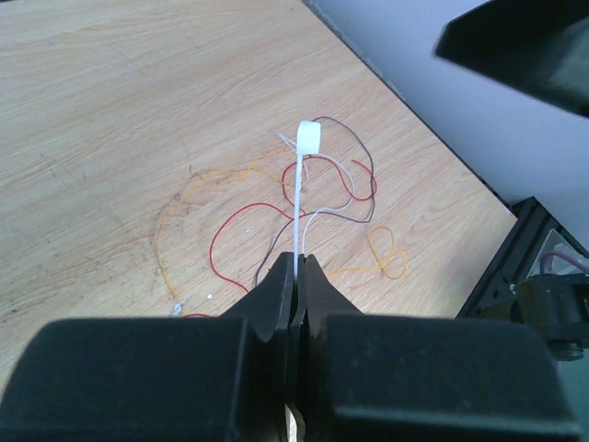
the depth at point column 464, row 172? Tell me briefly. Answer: The depth is 63.4 cm.
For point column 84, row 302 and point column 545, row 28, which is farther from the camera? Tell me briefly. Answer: My answer is point column 84, row 302.
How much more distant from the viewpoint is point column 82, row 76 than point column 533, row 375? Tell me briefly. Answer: Depth difference is 42.2 cm.
